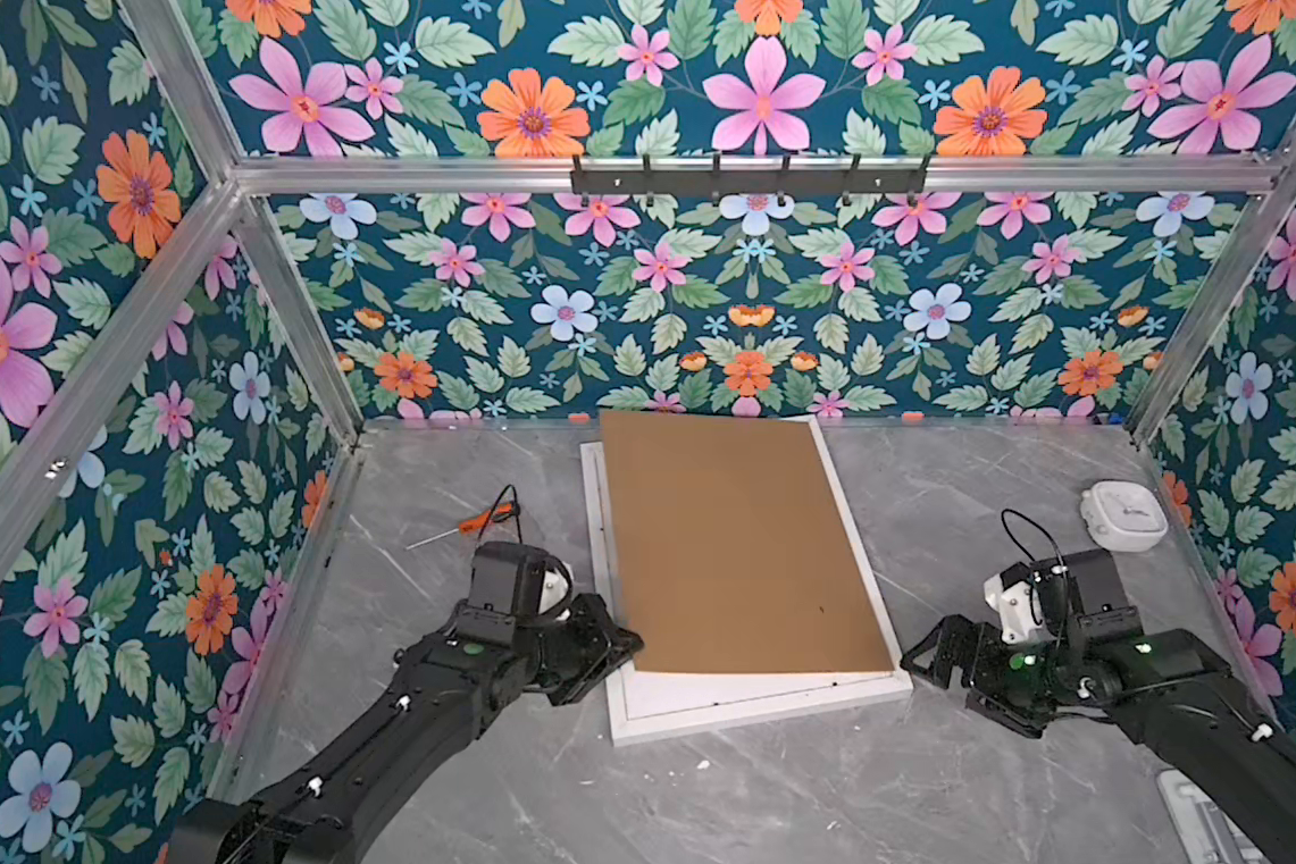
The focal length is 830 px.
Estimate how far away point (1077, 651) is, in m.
0.638
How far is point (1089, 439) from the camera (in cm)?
121.9
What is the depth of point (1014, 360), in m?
1.179
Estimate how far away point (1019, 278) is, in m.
1.078
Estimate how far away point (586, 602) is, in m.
0.783
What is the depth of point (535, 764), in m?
0.909
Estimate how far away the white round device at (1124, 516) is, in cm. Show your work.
Opposite edges: (1080, 516), (1168, 516)
True size ≈ 11.6 cm
Size in the image = 1168 − 1080 = 88 px
Distance = focal length × true size / size in the image = 830 × 11.6 / 88 = 109.4 cm
